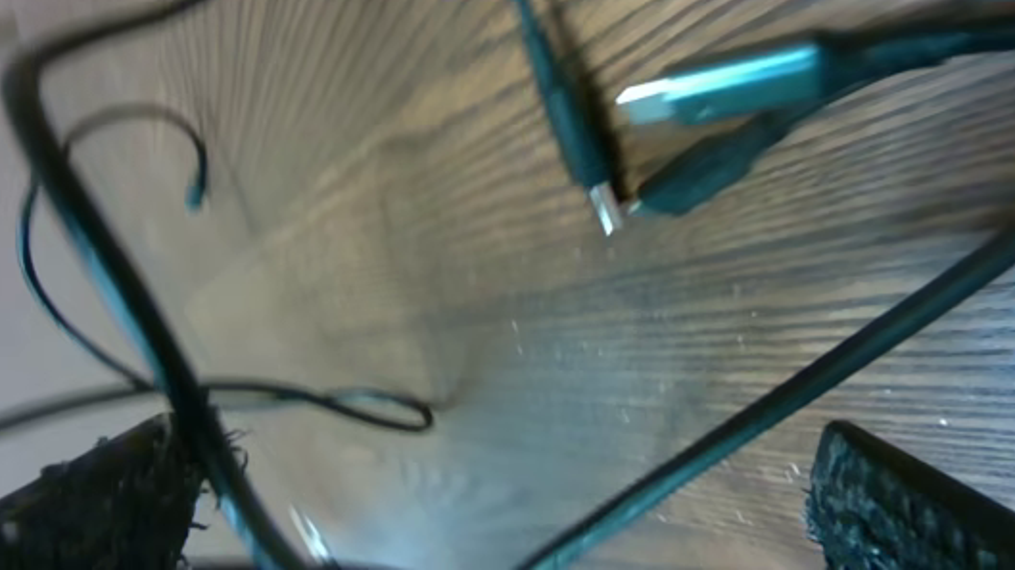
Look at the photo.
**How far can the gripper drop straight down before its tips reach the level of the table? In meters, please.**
About 0.071 metres.

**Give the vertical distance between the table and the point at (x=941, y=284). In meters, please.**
About 0.000 metres.

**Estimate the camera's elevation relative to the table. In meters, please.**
About 0.111 metres.

